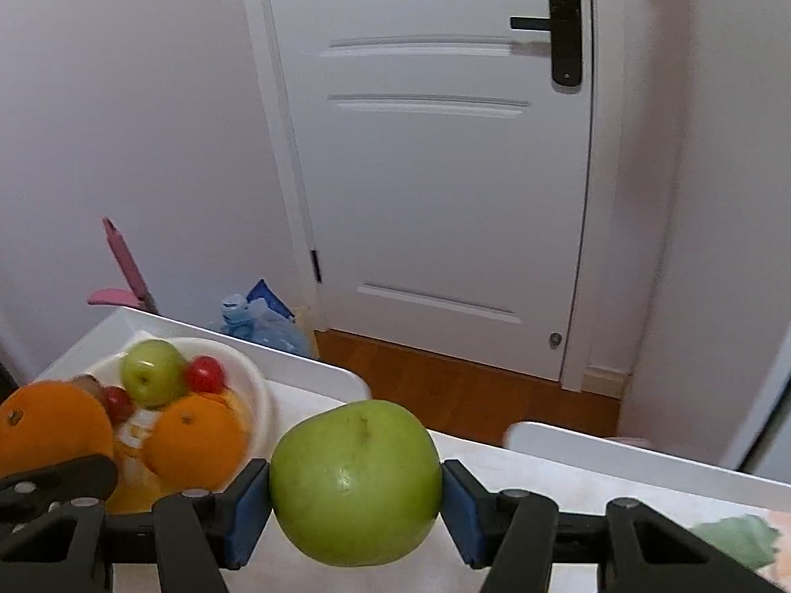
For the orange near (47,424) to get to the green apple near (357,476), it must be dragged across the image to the right.
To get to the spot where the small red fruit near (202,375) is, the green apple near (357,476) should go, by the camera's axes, 12cm left, 1cm up and 27cm forward.
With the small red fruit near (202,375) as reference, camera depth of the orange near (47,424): closer.
